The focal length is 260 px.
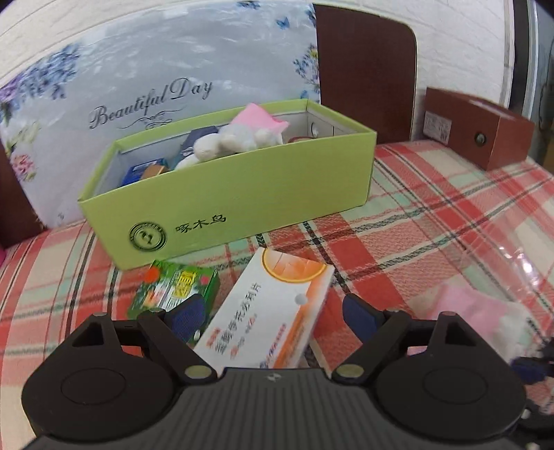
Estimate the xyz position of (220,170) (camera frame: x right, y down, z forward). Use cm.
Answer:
(-4.2, -5.0, 19.5)

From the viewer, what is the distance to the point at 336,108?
36.3cm

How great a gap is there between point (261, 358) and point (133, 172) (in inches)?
10.03

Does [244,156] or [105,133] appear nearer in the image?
[244,156]

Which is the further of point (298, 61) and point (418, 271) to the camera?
point (298, 61)

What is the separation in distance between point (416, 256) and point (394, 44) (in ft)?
1.186

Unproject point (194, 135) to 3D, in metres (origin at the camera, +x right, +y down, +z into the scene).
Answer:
(-0.093, -0.116, 0.277)

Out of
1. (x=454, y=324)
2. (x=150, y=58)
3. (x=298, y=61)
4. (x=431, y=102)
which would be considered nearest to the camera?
(x=454, y=324)

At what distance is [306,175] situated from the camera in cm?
22.6

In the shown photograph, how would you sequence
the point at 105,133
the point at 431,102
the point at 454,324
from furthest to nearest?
the point at 431,102
the point at 105,133
the point at 454,324

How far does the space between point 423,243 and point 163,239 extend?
25.6 centimetres

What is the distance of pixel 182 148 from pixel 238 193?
11.2 centimetres

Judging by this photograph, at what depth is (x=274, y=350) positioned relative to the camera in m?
0.149

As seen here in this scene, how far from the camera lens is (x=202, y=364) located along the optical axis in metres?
0.063

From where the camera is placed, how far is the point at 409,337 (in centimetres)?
8.2

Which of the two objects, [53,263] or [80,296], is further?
[53,263]

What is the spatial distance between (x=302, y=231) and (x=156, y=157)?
0.218m

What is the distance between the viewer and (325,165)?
0.226 m

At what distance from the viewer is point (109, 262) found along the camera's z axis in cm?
23.6

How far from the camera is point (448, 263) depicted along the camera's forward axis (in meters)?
0.213

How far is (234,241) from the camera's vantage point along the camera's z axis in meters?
0.249

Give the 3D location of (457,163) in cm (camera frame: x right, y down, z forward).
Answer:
(32.3, -12.4, 35.4)

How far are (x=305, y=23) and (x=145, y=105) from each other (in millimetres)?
244
